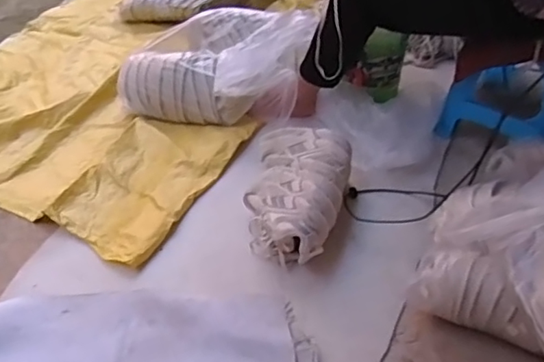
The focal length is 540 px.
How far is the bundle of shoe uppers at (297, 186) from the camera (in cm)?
116.7
